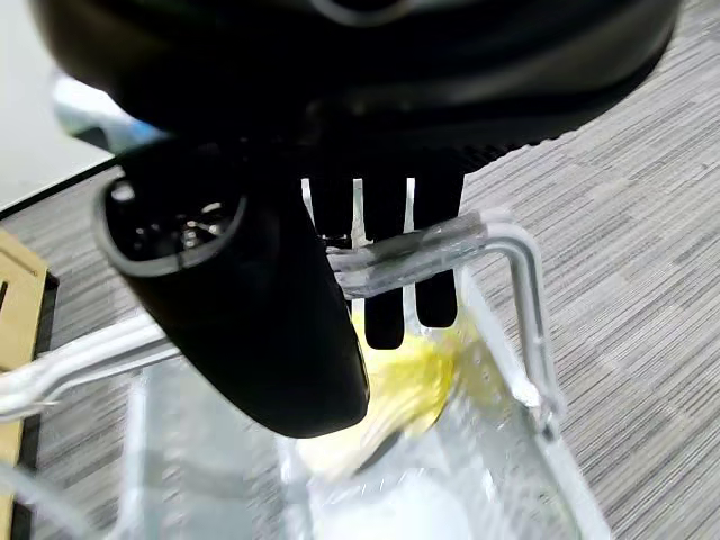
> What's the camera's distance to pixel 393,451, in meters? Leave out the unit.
0.359
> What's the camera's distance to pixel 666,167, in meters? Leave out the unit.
0.915
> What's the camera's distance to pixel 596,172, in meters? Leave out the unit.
0.975
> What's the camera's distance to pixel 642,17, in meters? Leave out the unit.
0.046
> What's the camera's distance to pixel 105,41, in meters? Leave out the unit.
0.041
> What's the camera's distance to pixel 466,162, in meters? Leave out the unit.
0.069
